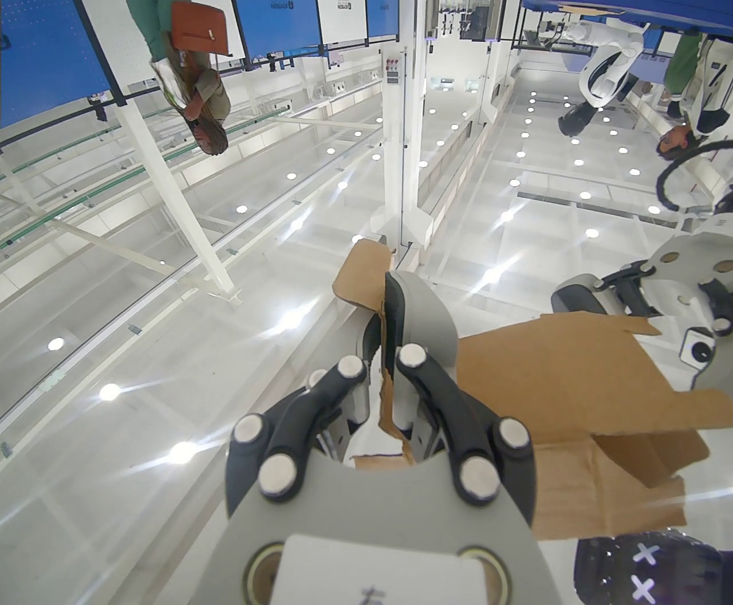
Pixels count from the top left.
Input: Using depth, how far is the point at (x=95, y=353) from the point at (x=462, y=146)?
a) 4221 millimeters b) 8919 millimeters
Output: b
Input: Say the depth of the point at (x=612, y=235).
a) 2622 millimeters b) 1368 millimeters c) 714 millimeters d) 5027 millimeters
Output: d
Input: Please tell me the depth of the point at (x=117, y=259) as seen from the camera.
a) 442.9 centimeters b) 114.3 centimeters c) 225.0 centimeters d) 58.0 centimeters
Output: a
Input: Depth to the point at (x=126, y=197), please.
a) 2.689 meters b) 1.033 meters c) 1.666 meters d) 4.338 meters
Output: d
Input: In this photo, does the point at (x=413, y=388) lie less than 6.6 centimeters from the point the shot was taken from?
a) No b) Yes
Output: a
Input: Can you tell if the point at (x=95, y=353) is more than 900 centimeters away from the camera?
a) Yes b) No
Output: b
